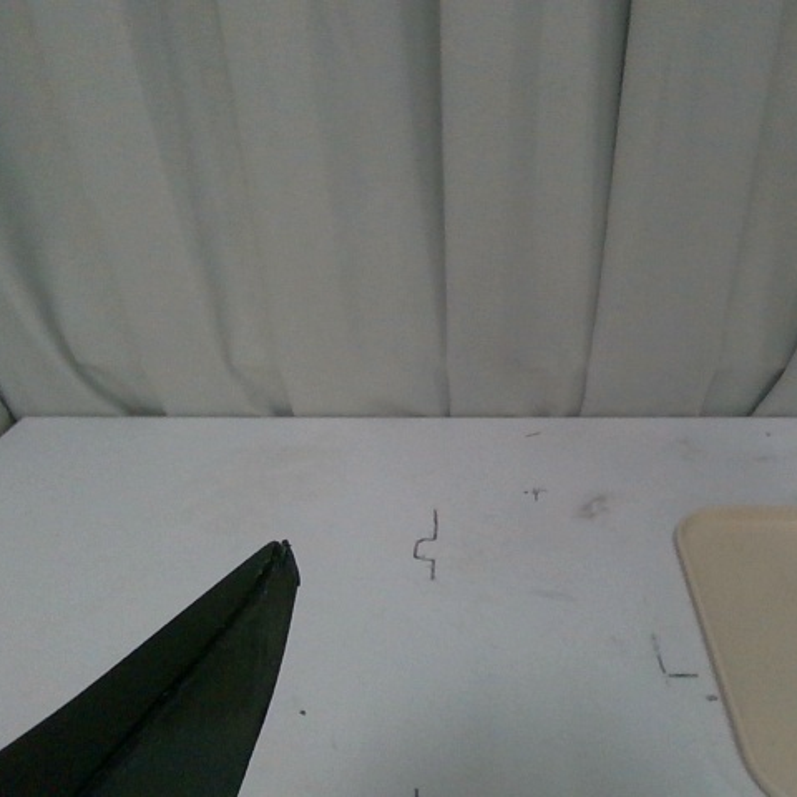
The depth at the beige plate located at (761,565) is 45.2 cm.
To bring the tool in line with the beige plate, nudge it right.
